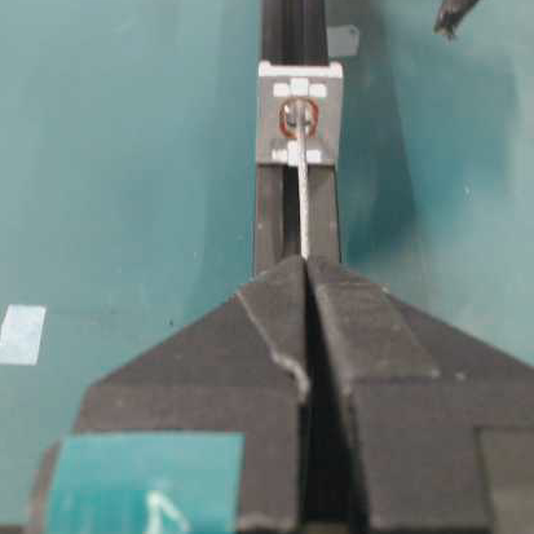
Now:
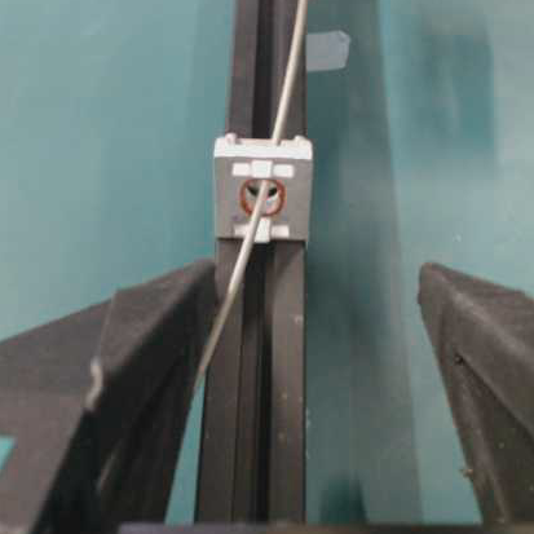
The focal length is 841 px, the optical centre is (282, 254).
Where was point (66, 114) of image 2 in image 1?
[105, 92]
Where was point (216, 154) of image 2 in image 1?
[260, 74]
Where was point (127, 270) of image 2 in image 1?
[166, 218]
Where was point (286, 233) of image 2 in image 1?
[318, 158]
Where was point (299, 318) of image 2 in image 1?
[333, 225]
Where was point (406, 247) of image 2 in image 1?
[420, 198]
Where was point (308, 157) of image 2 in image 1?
[339, 75]
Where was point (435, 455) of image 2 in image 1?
hidden
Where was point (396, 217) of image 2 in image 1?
[409, 174]
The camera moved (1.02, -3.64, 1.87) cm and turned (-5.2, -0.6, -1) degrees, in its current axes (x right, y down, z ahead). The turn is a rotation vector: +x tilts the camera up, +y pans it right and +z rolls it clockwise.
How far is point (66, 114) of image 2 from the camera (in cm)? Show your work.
Match in image 1: (105, 92)
Lens distortion: small
Corrected for the turn = (105, 92) rotated by (5.2, 0.6, 1) degrees = (114, 9)
Disparity in y = 9 - 114 = -105 px
Pixels from centre = 9 - 254 = -245 px
Depth = (focal length * move down - pixels from centre * move ahead) / disparity = (841 * (-3.64) - (-245) * 1.87) / (-105) = (-3061.24 - (-458.15)) / (-105) = -2603.09 / (-105) = 24.8 cm
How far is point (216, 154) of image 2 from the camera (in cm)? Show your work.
Match in image 1: (260, 74)
Lens distortion: small
Corrected for the turn = (260, 74) rotated by (5.2, 0.6, 1) degrees = (272, -8)
Disparity in y = -8 - 154 = -162 px
Pixels from centre = -8 - 254 = -262 px
Depth = (focal length * move down - pixels from centre * move ahead) / disparity = (841 * (-3.64) - (-262) * 1.87) / (-162) = (-3061.24 - (-489.94)) / (-162) = -2571.3 / (-162) = 15.9 cm
